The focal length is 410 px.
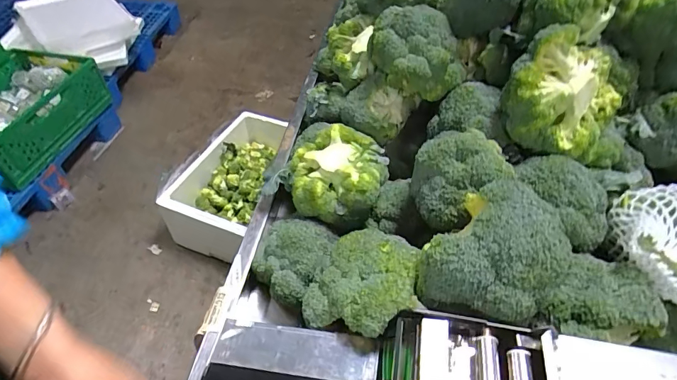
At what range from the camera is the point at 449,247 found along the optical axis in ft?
1.028

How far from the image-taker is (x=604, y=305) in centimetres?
33.8

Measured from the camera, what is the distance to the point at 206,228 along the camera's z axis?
1.324m

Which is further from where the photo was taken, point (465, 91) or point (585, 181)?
point (465, 91)

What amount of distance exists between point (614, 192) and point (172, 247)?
55.44 inches

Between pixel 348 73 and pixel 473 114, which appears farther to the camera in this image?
pixel 348 73

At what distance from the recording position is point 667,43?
0.550 metres

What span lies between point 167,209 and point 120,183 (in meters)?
0.609

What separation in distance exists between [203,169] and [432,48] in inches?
47.78

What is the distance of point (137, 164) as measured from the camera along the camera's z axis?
190.7 cm

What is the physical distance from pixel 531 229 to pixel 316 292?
19.4cm

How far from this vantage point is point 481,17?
0.570 metres

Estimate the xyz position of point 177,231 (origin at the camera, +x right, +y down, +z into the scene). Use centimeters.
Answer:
(-57.0, 14.7, 145.4)

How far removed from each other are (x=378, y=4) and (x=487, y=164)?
14.15 inches

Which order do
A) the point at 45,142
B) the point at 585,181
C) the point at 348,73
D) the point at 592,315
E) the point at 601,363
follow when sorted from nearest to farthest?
the point at 601,363, the point at 592,315, the point at 585,181, the point at 348,73, the point at 45,142

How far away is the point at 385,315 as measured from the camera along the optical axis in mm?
329

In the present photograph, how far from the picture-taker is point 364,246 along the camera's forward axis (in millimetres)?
375

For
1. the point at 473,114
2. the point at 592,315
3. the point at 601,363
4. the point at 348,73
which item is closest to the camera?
the point at 601,363

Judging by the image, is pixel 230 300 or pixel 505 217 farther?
pixel 230 300

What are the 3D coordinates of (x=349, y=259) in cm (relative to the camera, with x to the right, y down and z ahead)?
(1.0, 6.3, 37.5)

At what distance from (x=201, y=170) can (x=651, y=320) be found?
1449 mm

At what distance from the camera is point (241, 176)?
5.143ft

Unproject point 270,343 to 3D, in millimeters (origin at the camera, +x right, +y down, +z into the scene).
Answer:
(-60, 135, 360)
